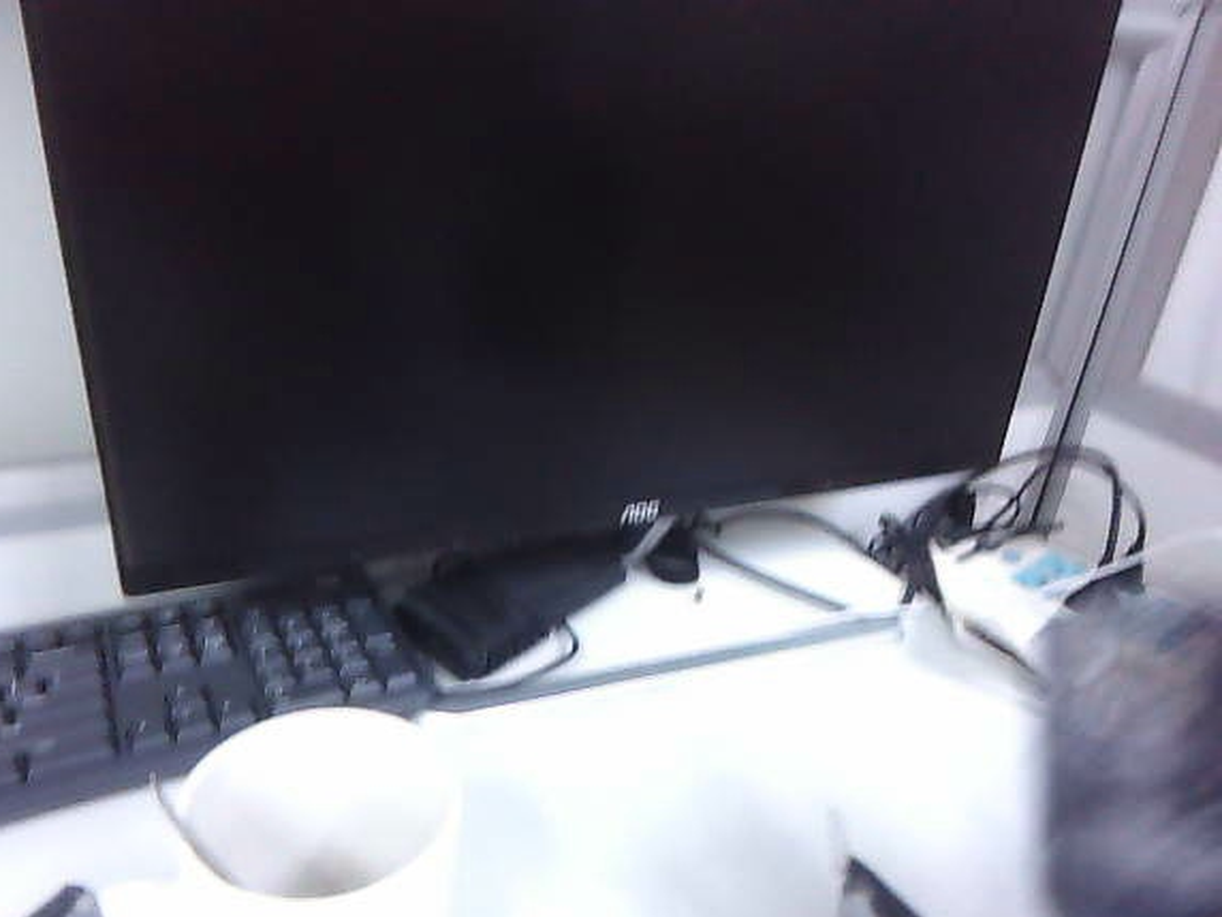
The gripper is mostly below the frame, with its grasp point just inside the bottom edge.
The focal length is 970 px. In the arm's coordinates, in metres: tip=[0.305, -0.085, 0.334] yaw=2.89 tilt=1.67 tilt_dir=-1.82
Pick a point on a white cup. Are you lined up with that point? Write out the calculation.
White cup: at (321, 811)
Where the gripper would land if lowered vertically: below the picture
Gap right in the picture ~ -0.067 m
Gap up in the picture ~ 0.203 m
Picture right, in the arm's axes = (cos(yaw), sin(yaw)) = (cos(2.89), sin(2.89)) = (-0.969, 0.249)
Picture up, in the arm's axes = (-sin(yaw), cos(yaw)) = (-0.249, -0.969)
Move = gap right * picture right + gap up * picture up = -0.067 * (-0.969, 0.249) + 0.203 * (-0.249, -0.969) = (0.014, -0.213) m
New position = tip + move = (0.305, -0.085) + (0.014, -0.213) = (0.319, -0.298) m
Distance to move = sqrt(0.014**2 + (-0.213)**2) = 0.213 m
Lined up (within 0.02 m)? 0.213 >= 0.02, so no
